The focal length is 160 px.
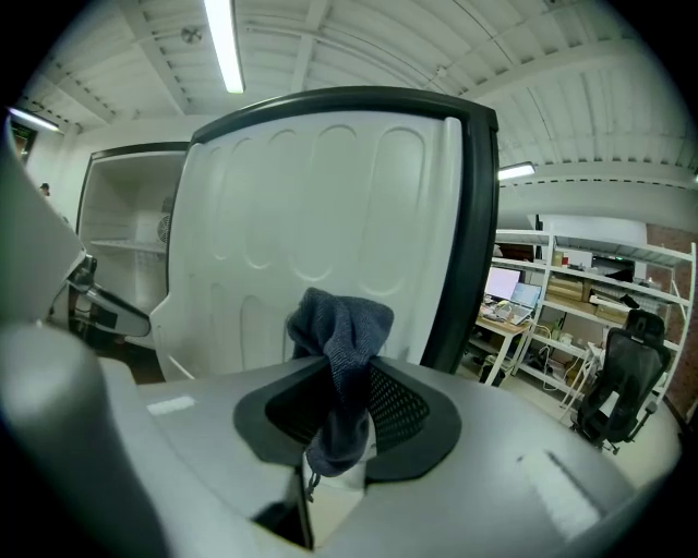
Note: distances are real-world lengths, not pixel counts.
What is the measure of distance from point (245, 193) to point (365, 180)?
5.08 inches

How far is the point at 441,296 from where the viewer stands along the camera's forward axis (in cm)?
11.8

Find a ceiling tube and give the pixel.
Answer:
[226,45]

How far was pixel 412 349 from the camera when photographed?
128 millimetres

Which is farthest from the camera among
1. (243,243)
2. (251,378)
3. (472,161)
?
(243,243)

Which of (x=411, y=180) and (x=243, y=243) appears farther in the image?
(x=243, y=243)

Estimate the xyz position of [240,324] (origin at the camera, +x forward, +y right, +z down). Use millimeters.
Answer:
(166, -129, 56)

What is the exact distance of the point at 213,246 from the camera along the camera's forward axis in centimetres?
16.5

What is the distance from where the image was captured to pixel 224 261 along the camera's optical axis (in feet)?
0.535

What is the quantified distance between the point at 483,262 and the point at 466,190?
0.057m

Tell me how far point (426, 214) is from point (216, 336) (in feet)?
0.919

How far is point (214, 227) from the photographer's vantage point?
0.163 metres

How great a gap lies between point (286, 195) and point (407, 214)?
11.0 centimetres

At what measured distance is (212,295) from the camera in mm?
172

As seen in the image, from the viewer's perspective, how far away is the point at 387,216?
12.4 centimetres

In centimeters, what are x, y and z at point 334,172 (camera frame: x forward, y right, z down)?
(13.0, -1.5, -9.0)

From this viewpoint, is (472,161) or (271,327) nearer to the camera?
(472,161)

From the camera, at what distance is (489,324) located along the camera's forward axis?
1.198m
